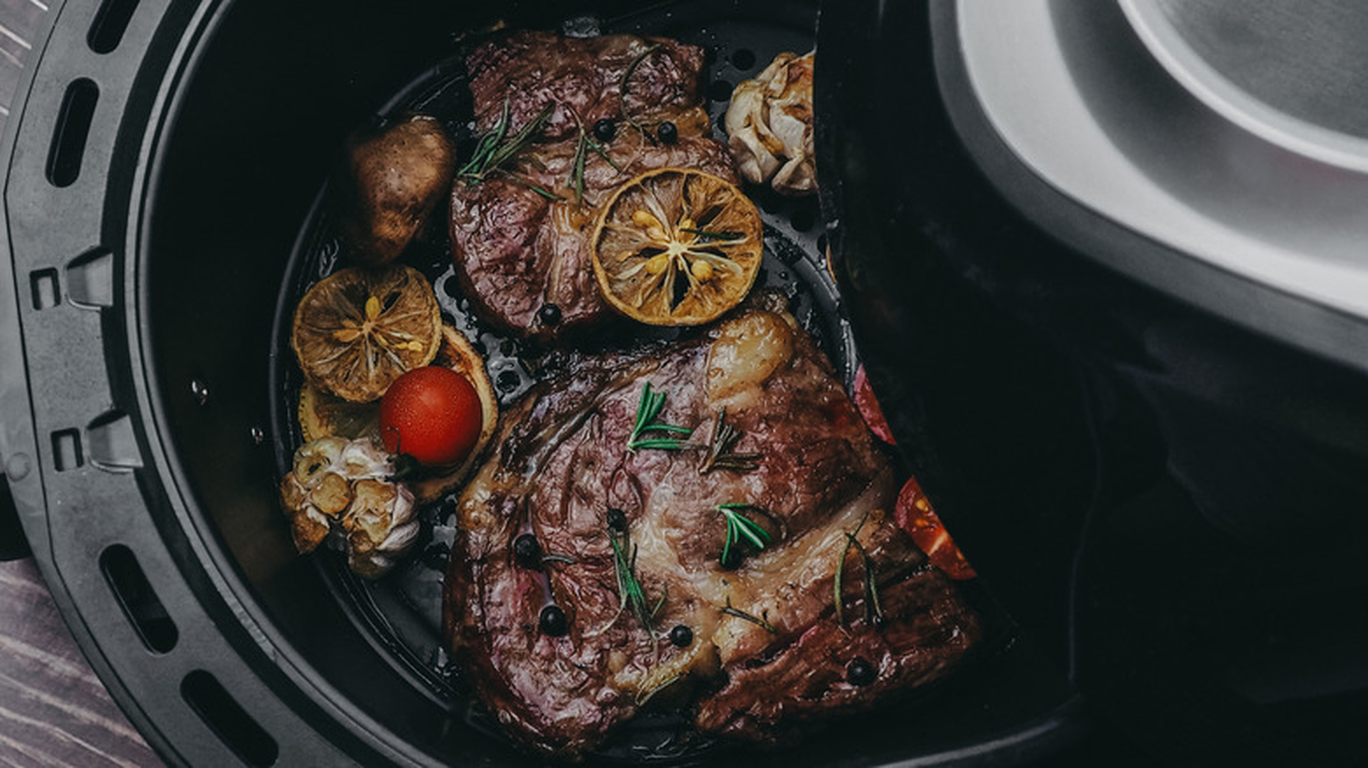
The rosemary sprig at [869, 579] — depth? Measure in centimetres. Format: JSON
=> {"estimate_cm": 39.6}
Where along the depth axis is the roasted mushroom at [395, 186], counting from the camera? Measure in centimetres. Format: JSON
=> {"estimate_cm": 41.5}
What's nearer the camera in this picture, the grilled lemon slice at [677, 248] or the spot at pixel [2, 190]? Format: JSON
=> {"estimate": "spot at pixel [2, 190]"}
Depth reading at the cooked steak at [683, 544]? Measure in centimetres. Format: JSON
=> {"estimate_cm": 40.0}
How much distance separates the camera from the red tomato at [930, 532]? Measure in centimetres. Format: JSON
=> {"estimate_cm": 40.3}
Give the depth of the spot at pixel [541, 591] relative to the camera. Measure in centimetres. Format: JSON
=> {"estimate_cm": 40.9}
